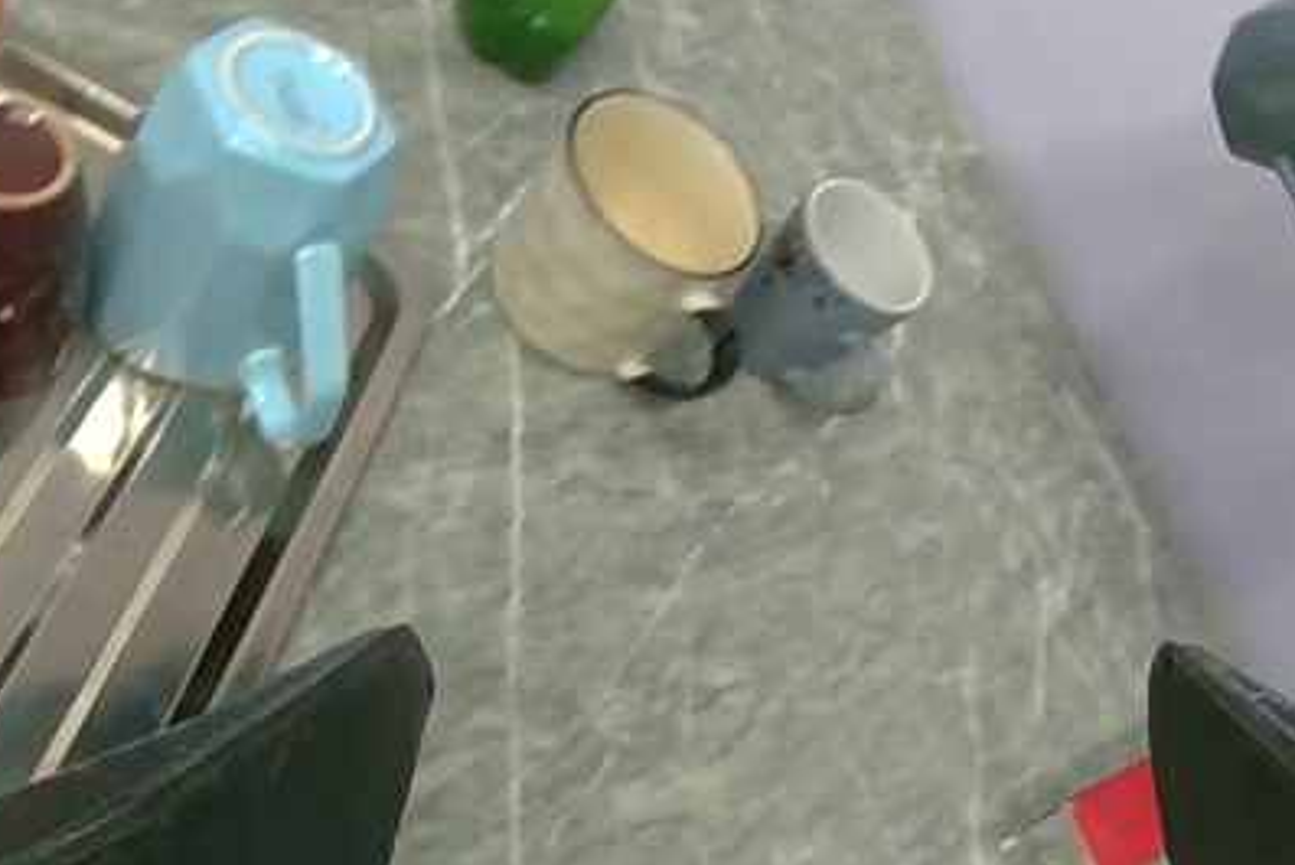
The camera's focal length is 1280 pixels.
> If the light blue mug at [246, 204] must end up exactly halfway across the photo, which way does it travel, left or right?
Right
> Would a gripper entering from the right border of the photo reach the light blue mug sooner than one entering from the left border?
No
